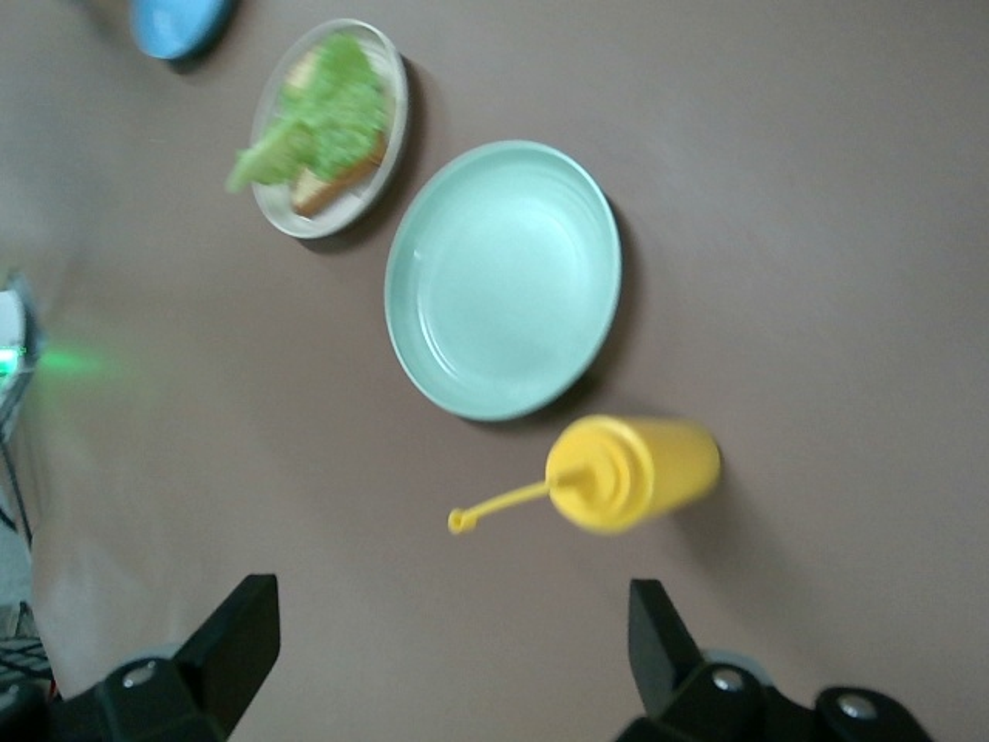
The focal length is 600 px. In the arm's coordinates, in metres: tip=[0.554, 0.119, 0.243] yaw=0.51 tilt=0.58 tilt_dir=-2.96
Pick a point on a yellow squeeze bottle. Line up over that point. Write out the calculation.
Yellow squeeze bottle: at (620, 472)
Going straight down, the gripper lands at: (595, 528)
Gap right in the image ~ 0.011 m
Gap up in the image ~ 0.024 m
Image right, in the arm's axes = (cos(yaw), sin(yaw)) = (cos(0.51), sin(0.51)) = (0.873, 0.488)
Image up, in the arm's axes = (-sin(yaw), cos(yaw)) = (-0.488, 0.873)
Move = gap right * image right + gap up * image up = 0.011 * (0.873, 0.488) + 0.024 * (-0.488, 0.873) = (-0.002, 0.026) m
New position = tip + move = (0.554, 0.119) + (-0.002, 0.026) = (0.552, 0.145) m
Length of the move = sqrt((-0.002)**2 + 0.026**2) = 0.026 m
Already lined up (within 0.02 m)? 0.026 >= 0.02, so no
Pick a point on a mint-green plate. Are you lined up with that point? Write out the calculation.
Mint-green plate: at (502, 279)
Going straight down, the gripper lands at: (595, 528)
Gap right in the image ~ -0.129 m
Gap up in the image ~ 0.147 m
Image right, in the arm's axes = (cos(yaw), sin(yaw)) = (cos(0.51), sin(0.51)) = (0.873, 0.488)
Image up, in the arm's axes = (-sin(yaw), cos(yaw)) = (-0.488, 0.873)
Move = gap right * image right + gap up * image up = -0.129 * (0.873, 0.488) + 0.147 * (-0.488, 0.873) = (-0.184, 0.065) m
New position = tip + move = (0.554, 0.119) + (-0.184, 0.065) = (0.370, 0.184) m
Length of the move = sqrt((-0.184)**2 + 0.065**2) = 0.195 m
Lined up (within 0.02 m)? 0.195 >= 0.02, so no
